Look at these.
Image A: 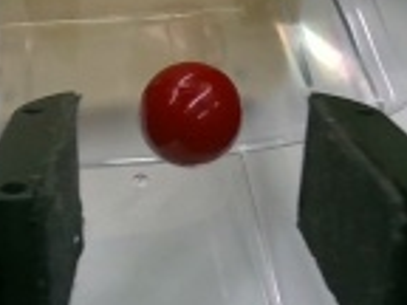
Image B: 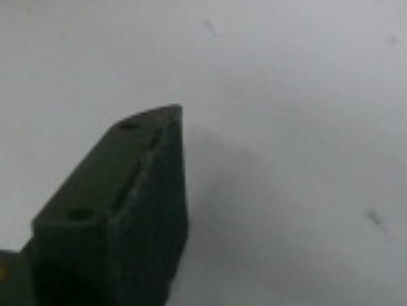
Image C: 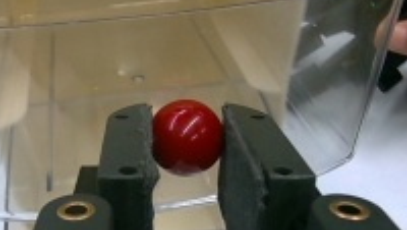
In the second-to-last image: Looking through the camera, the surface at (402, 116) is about 11 centimetres away.
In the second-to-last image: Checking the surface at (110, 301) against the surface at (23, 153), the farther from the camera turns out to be the surface at (23, 153).
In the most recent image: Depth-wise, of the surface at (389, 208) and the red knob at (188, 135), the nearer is the red knob at (188, 135).
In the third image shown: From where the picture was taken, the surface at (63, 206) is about 7 centimetres away.
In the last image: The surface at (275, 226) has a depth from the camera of 8 centimetres.
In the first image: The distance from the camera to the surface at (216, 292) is 20 centimetres.
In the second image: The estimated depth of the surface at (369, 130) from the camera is 11 centimetres.
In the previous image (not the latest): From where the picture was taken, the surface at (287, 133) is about 11 centimetres away.
